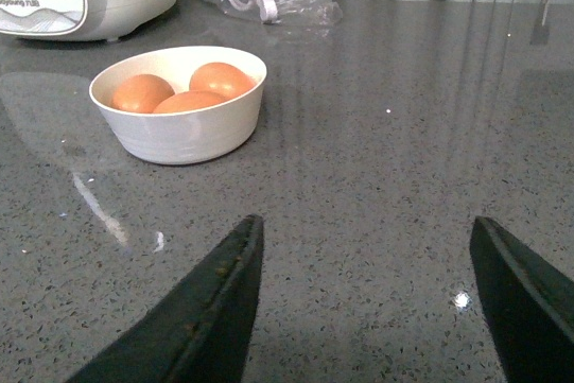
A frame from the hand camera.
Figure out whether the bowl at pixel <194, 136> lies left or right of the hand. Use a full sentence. To center on the bowl at pixel <194, 136>, the arm must translate left.
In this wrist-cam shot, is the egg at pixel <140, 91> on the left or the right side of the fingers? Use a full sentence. From the hand's current position, the egg at pixel <140, 91> is to the left.
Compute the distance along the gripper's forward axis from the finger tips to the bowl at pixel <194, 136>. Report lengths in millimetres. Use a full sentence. For the fingertips to be even with the bowl at pixel <194, 136>, the arm must advance 151 millimetres.
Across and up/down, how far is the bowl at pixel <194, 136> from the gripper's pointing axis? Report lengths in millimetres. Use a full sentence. Move the gripper 91 millimetres to the left and 64 millimetres down.
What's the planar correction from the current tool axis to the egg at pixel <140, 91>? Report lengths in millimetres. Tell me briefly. You'd move 136 millimetres to the left and 50 millimetres down.
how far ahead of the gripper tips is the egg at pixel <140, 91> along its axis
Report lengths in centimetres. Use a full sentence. The gripper's remaining advance to be level with the egg at pixel <140, 91> is 18.7 centimetres.
